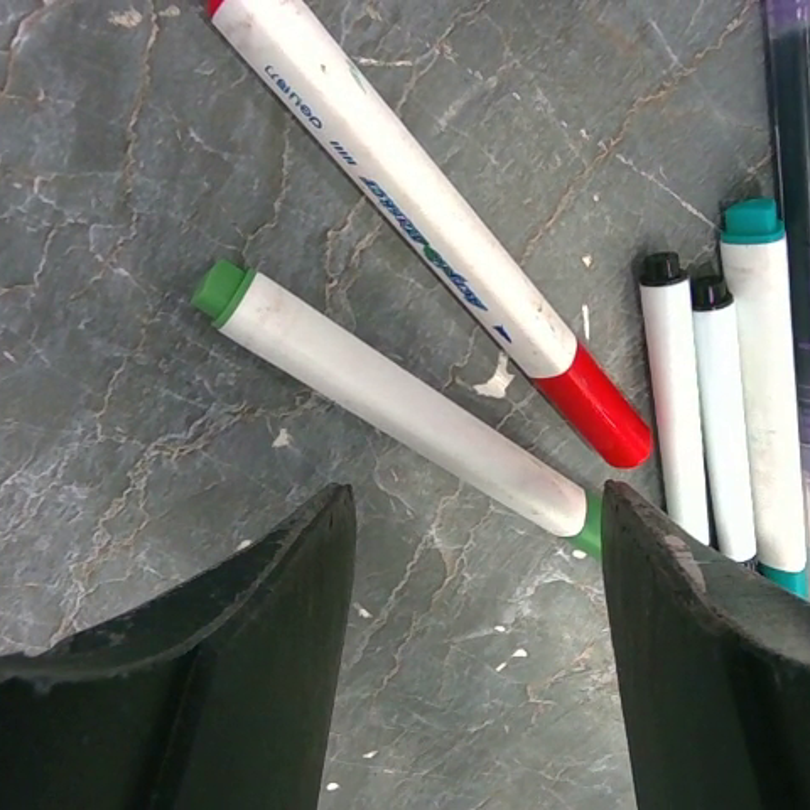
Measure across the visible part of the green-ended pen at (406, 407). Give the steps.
Physical size ≈ 1.3 cm
Edge pixels: (388, 436), (422, 382)
Size in pixels = √((422 - 388)² + (436 - 382)²) = 64 px
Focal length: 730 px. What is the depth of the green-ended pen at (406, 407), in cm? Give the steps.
Depth = focal length · physical size / size in pixels = 730 · 1.3 / 64 = 14.8 cm
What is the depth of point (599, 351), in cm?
15.9
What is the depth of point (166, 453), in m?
0.145
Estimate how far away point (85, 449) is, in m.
0.141
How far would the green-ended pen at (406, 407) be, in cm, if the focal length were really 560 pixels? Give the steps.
Depth = focal length · physical size / size in pixels = 560 · 1.3 / 64 = 11.4 cm
